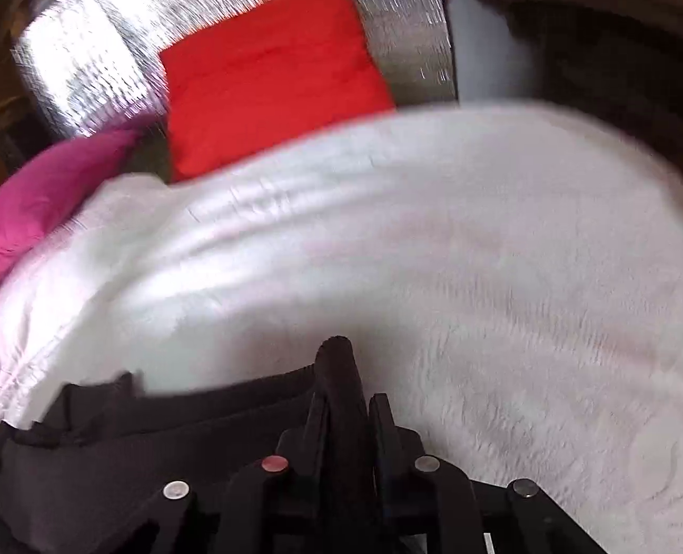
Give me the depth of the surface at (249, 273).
207 mm
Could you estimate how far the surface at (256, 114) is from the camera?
458 mm
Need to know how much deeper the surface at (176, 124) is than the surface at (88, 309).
215 mm
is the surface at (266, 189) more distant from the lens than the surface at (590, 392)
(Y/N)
Y
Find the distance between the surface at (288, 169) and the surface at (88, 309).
269 mm
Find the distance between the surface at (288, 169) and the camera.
323 mm
